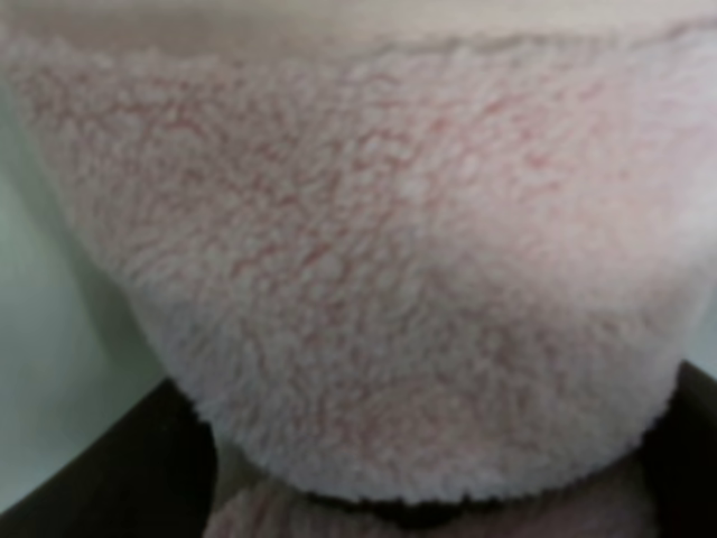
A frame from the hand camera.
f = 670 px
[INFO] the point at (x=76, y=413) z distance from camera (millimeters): 122
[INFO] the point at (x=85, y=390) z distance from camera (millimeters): 122
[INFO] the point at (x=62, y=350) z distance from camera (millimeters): 119
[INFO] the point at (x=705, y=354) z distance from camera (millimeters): 193
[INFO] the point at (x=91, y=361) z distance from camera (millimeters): 122
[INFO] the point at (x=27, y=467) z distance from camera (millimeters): 119
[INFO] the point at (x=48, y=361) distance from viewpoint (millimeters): 118
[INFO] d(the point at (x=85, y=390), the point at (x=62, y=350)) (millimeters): 9
